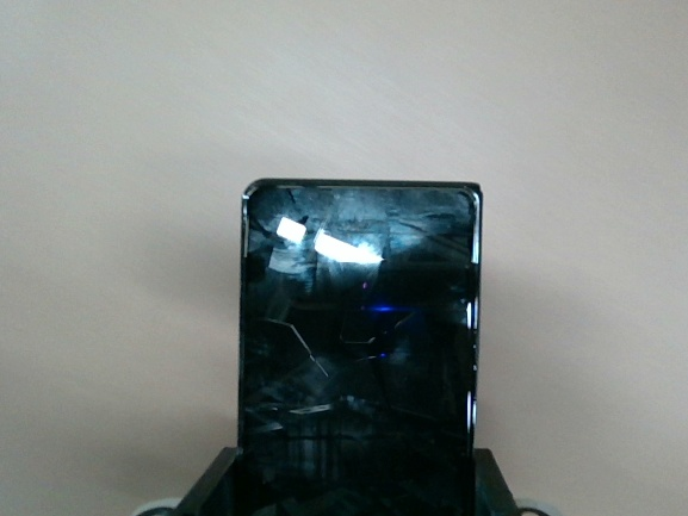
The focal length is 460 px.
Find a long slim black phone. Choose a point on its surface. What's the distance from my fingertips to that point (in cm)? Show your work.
Where the fingertips would meet: at (356, 465), depth ~ 16.4 cm
Long slim black phone: at (361, 268), depth ~ 13.4 cm
Ahead = object depth - fingertip depth = 13.4 - 16.4 = -3.0 cm
Right of the fingertips ~ 0.4 cm
Down from the fingertips ~ -6.9 cm
Distance = sqrt(ahead**2 + right**2 + down**2) = sqrt((-3.0)**2 + 0.4**2 + (-6.9)**2) = 7.5 cm
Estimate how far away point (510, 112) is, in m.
0.19
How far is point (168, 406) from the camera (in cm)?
20.8
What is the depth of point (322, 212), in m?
0.13
